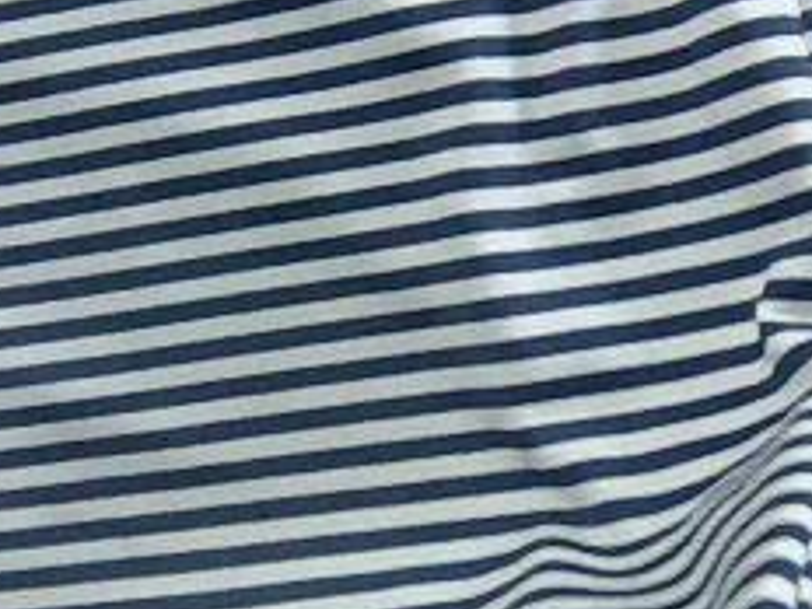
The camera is 9 inches above the table.
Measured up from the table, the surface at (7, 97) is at 0 inches.
